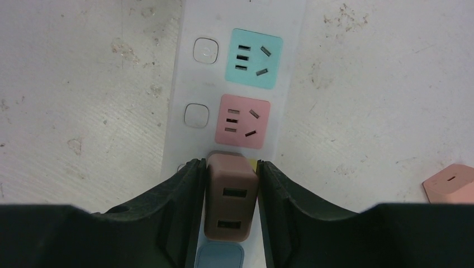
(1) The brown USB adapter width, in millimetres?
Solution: around 26 millimetres
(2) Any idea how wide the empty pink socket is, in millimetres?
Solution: around 34 millimetres
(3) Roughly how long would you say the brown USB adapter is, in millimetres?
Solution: around 47 millimetres
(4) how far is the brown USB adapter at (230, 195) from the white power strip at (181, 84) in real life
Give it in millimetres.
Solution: around 78 millimetres
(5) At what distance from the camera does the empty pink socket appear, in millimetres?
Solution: around 166 millimetres
